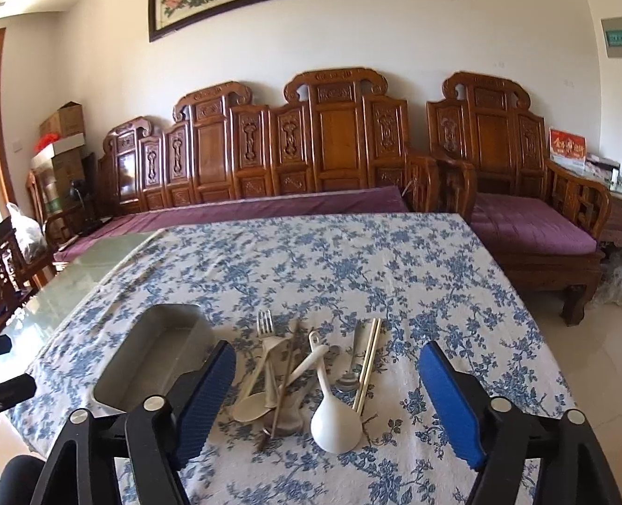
camera to the point at (294, 172) distance pls
A. 1.45 m
B. 4.37 m
C. 2.52 m
D. 7.59 m
A. 1.45 m
camera to the point at (344, 123) distance pls
A. 1.34 m
B. 2.55 m
A. 1.34 m
camera to the point at (99, 167) distance pls
A. 0.79 m
B. 2.46 m
C. 1.68 m
D. 1.15 m
C. 1.68 m
camera to the point at (524, 141) distance pls
A. 0.64 m
B. 2.02 m
C. 0.36 m
D. 1.14 m
D. 1.14 m
camera to the point at (284, 385) distance pls
A. 0.71 m
B. 0.33 m
C. 1.50 m
B. 0.33 m
camera to the point at (428, 225) distance pls
A. 1.54 m
B. 0.72 m
C. 0.33 m
B. 0.72 m
Distance, the point at (99, 167) to the point at (524, 141)?
A. 2.79 m
B. 0.99 m
C. 1.40 m
D. 1.98 m
A. 2.79 m
